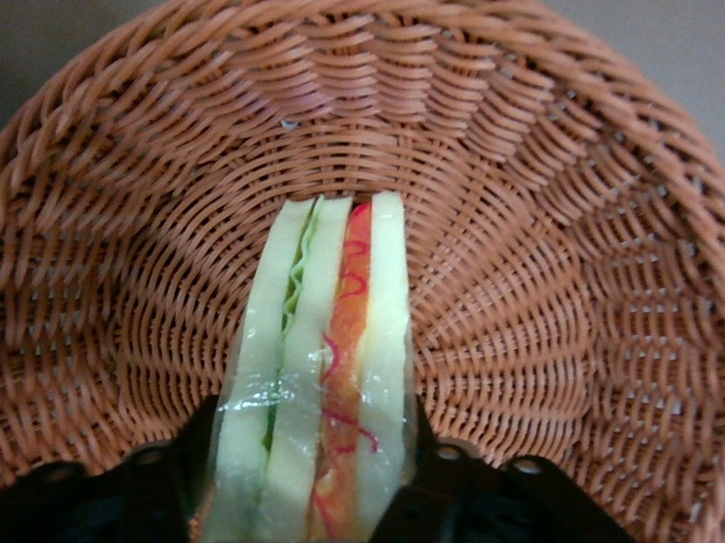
Operator: Give the 3D distance separating the spot at 83,244 and the sandwich near 322,373.
A. 116 millimetres
B. 228 millimetres
Robot: A
Operator: Say the depth of the sandwich near 322,373.
A. 227 millimetres
B. 122 millimetres
Robot: B
Operator: Find how much deeper the spot at 472,306 is than the spot at 662,240 in this image.
A. 31 millimetres
B. 58 millimetres
Robot: A
Operator: Which object, the spot at 83,244 or the spot at 352,361, has more distance to the camera?
A. the spot at 352,361
B. the spot at 83,244
Robot: B
Operator: I need to know which is nearer the camera, the spot at 145,334 or the spot at 134,130.
A. the spot at 134,130
B. the spot at 145,334
Robot: A
Operator: dist the spot at 145,334 to the spot at 222,276?
A. 24 millimetres
B. 44 millimetres
C. 144 millimetres
D. 80 millimetres
Robot: B
Operator: Tell me the distance from the viewpoint to the spot at 222,276.
A. 311 millimetres
B. 187 millimetres
Robot: B
Operator: Give the 3D distance separating the spot at 352,361 and the spot at 472,306.
A. 138 millimetres
B. 77 millimetres
C. 247 millimetres
D. 43 millimetres
Robot: B
